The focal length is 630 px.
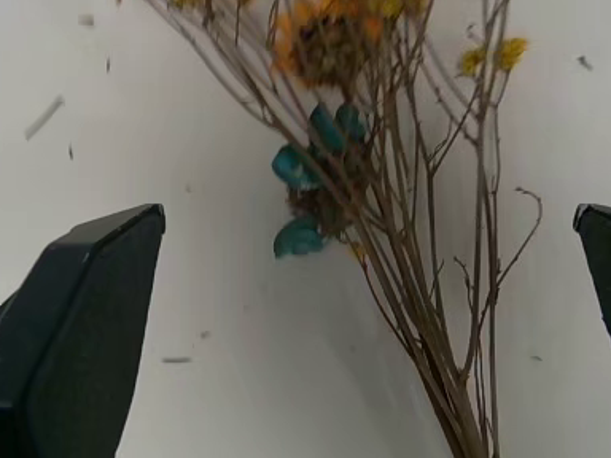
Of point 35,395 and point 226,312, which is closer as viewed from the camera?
point 35,395

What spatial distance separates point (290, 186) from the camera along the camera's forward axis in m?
0.22

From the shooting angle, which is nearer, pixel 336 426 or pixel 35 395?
pixel 35 395

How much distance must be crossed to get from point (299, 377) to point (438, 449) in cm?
4.7

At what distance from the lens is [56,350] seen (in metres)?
0.07

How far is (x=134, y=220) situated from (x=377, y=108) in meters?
0.14

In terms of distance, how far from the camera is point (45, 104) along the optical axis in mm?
225

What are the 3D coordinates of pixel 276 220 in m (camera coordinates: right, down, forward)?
(-0.010, -0.003, 0.217)

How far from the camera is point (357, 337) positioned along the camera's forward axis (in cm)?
20.6

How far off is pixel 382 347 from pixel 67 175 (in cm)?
12.2

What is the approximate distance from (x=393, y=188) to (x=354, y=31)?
0.06 m

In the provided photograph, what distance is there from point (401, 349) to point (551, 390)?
0.159 feet

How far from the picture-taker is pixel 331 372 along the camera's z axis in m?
0.20

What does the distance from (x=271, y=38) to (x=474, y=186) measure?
90mm

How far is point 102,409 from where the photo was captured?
0.08 meters

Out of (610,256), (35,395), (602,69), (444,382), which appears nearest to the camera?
(35,395)

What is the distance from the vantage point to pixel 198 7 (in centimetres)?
22.7

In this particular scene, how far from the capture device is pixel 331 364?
20.2cm

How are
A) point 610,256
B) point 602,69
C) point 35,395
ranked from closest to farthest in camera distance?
point 35,395 → point 610,256 → point 602,69

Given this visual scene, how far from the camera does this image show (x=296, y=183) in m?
0.20

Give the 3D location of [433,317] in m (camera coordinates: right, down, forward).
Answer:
(0.038, 0.026, 0.191)

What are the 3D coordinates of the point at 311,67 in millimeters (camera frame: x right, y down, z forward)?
(2, -56, 213)

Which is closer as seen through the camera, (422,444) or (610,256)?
(610,256)
